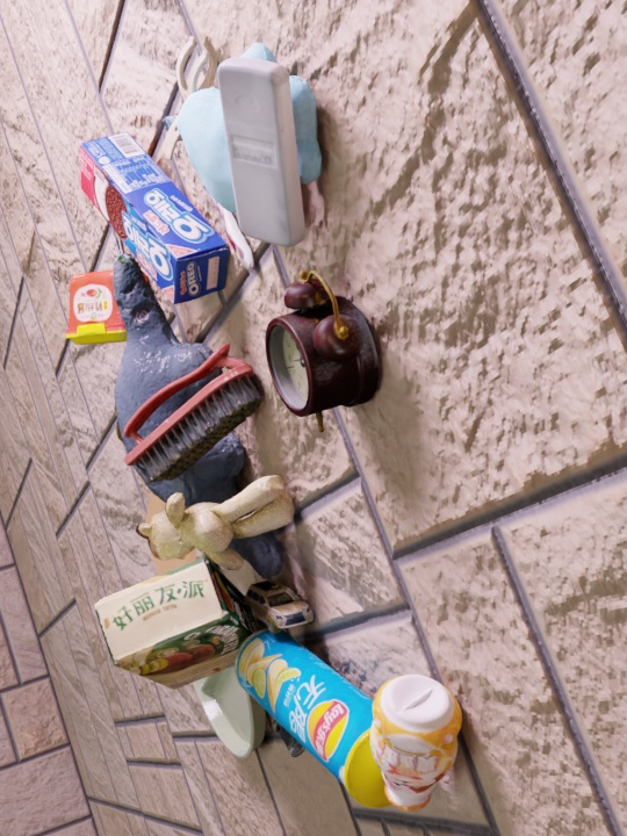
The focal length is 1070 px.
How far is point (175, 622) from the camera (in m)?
1.004
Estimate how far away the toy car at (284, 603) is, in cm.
100.8
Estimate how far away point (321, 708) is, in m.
0.886
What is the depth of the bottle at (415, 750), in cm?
78.5
